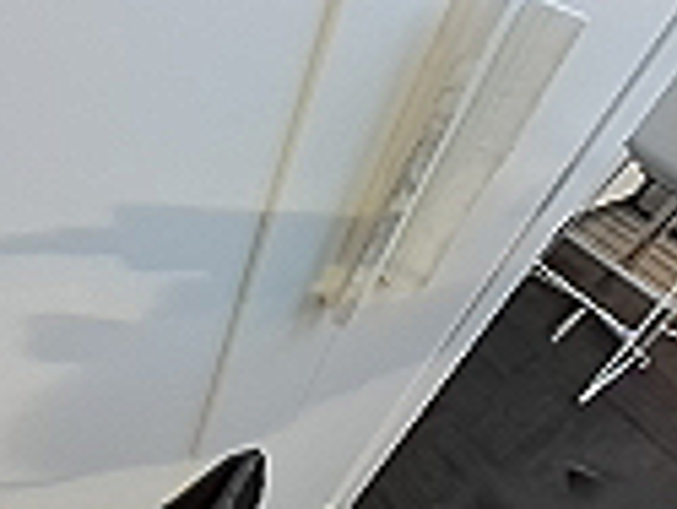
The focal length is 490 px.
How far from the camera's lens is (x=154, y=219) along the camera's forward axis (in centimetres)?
21.2

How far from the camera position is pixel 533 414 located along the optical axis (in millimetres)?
1573

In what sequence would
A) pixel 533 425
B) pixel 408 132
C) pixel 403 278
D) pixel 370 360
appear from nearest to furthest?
pixel 408 132 → pixel 403 278 → pixel 370 360 → pixel 533 425

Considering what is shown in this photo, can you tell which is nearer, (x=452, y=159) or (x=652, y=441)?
(x=452, y=159)

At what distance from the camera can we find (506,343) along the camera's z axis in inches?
70.79

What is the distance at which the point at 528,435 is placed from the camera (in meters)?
1.492

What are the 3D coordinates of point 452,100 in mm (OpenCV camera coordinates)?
(55, -75, 240)

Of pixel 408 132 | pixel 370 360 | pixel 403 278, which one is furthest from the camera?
pixel 370 360

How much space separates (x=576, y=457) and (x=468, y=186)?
1.466m

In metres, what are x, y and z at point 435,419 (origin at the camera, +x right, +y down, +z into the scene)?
(0.286, 0.487, 1.427)

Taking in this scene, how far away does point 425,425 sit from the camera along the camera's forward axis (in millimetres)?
1396

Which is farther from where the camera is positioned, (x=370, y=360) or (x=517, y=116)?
(x=370, y=360)

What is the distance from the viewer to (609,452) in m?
1.546

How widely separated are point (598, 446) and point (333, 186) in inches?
65.30

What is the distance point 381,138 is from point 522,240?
38.0 centimetres

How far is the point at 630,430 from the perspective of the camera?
1.652 meters

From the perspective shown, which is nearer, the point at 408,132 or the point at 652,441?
the point at 408,132

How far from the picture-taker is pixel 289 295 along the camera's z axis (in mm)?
327

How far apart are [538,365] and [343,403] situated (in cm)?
139.3

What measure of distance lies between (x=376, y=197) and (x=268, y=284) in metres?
0.085

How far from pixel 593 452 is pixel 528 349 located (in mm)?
406

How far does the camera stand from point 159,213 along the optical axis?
0.212m

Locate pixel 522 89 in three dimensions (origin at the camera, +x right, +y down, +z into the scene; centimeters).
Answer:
(10.5, -9.4, 28.4)
